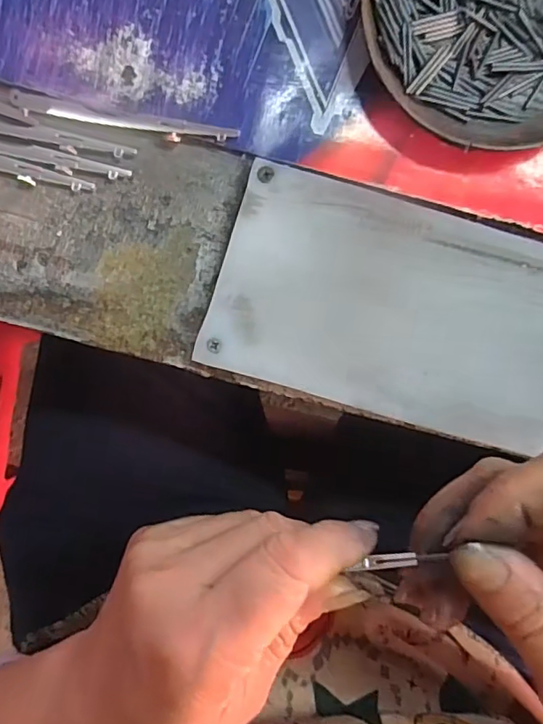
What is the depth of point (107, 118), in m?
0.236
